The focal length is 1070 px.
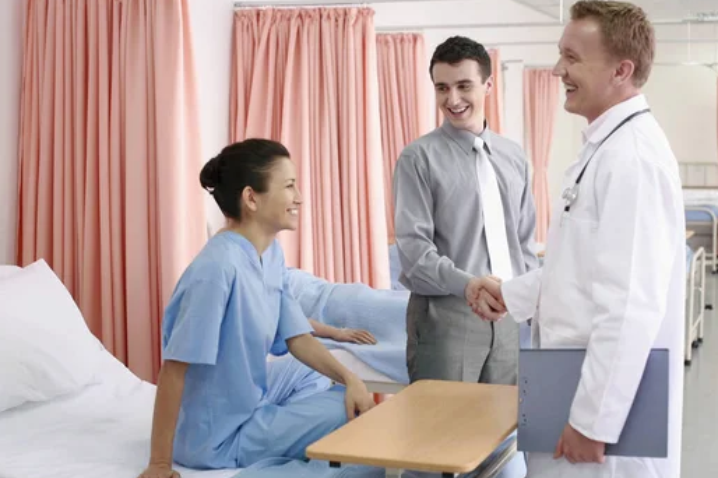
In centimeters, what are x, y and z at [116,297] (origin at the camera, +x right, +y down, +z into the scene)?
(-95, 23, 424)

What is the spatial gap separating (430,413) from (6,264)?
244 centimetres

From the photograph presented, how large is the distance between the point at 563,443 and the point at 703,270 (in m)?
6.19

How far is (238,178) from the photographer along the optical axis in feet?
9.62

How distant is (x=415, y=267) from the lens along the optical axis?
3201mm

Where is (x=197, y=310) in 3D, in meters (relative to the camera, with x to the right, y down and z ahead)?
(-0.41, 0.18, 2.75)

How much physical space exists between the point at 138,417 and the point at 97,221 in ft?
3.69

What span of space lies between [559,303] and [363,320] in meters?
2.63

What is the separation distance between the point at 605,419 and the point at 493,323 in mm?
1121

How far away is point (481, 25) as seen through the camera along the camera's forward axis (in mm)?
7450

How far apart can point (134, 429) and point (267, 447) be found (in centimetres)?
60

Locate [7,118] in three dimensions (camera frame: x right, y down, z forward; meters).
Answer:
(-1.42, -0.49, 4.35)

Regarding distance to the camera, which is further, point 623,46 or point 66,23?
point 66,23

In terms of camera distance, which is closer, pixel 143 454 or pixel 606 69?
pixel 606 69

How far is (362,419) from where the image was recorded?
2.42 meters

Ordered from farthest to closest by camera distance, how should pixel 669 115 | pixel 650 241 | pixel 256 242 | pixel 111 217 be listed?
1. pixel 669 115
2. pixel 111 217
3. pixel 256 242
4. pixel 650 241

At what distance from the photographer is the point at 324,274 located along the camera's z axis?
5.84 metres

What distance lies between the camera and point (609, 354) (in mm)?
2142

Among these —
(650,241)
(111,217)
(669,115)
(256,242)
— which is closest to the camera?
(650,241)

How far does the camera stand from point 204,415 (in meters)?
2.88

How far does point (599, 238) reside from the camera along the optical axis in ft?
7.26

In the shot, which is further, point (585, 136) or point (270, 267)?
point (270, 267)

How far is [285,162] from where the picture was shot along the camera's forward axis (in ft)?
9.76
